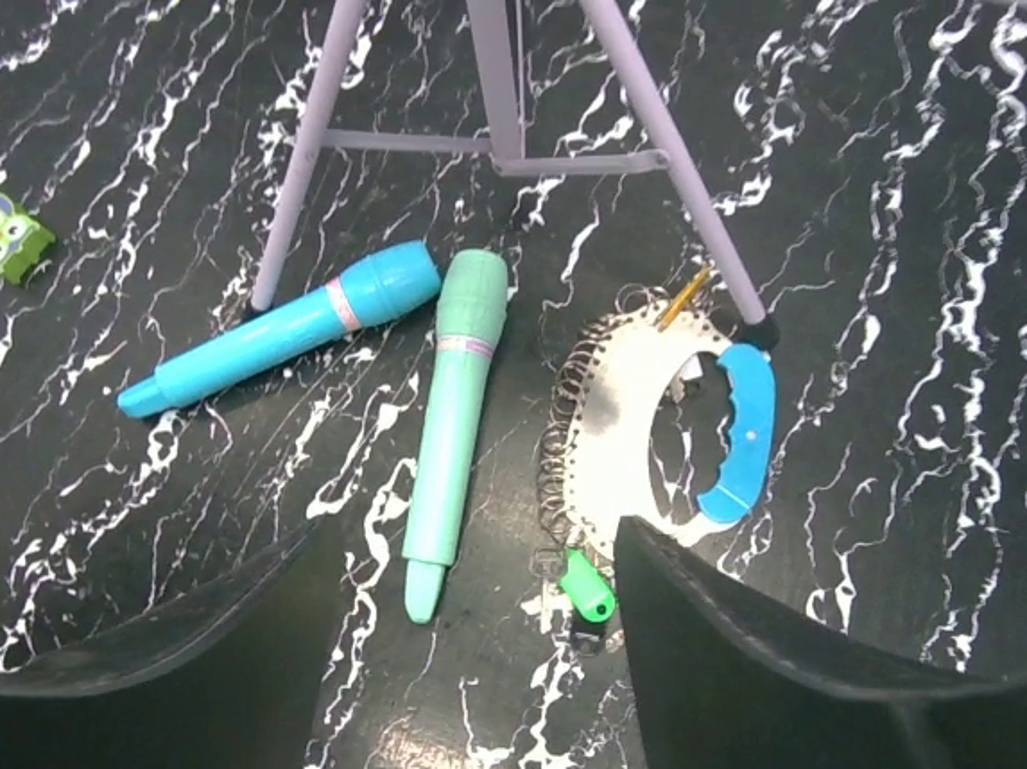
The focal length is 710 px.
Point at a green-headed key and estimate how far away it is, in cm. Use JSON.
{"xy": [586, 588], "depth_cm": 42.3}
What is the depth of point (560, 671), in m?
0.419
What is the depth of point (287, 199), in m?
0.404
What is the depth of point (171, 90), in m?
0.569
